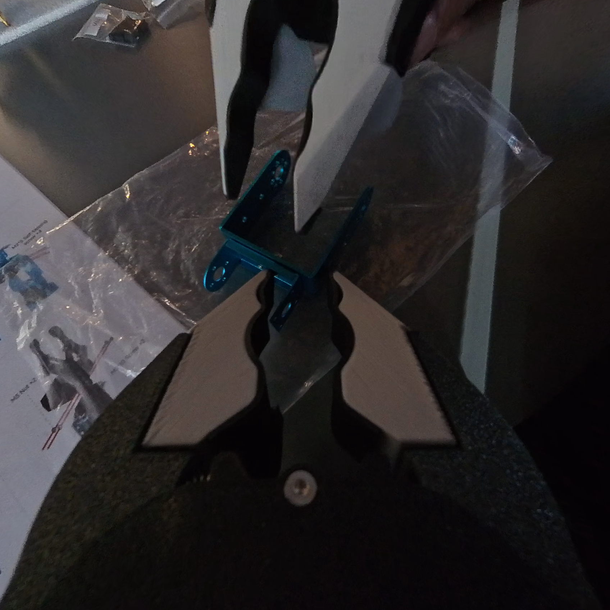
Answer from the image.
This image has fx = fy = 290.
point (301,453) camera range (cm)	13.5
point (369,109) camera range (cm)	9.5
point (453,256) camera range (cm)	15.9
